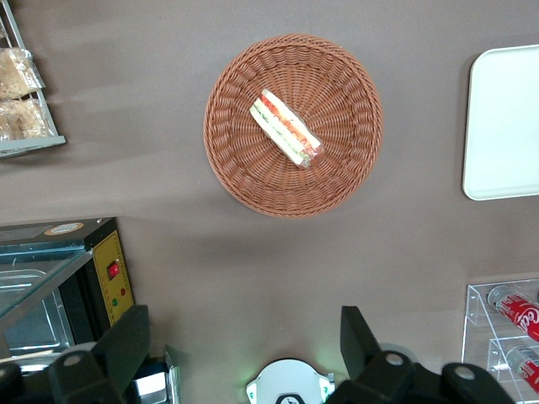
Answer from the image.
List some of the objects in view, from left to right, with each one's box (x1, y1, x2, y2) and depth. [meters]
plastic wrapped bread: [0, 98, 53, 140], 0.532 m
gray metal rack: [0, 0, 66, 158], 0.495 m
brown wicker basket: [204, 35, 382, 218], 0.556 m
plastic wrapped bread: [249, 89, 323, 168], 0.501 m
clear acrylic rack: [462, 279, 539, 404], 0.713 m
white tray: [463, 45, 539, 200], 0.605 m
red coke bottle: [488, 285, 539, 341], 0.591 m

